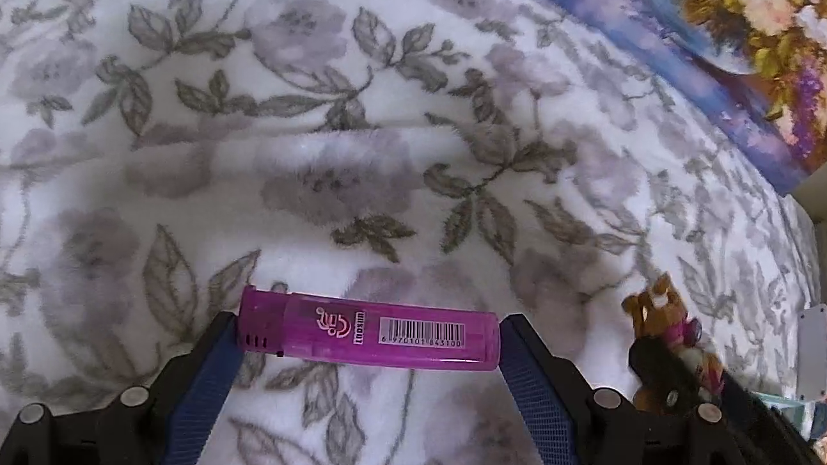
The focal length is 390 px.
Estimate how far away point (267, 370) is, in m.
0.151
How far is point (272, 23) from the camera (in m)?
0.217
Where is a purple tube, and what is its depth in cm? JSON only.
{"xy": [304, 326], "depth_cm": 10.5}
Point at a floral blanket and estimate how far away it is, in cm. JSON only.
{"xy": [169, 95], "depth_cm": 18.8}
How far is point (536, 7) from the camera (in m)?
0.272
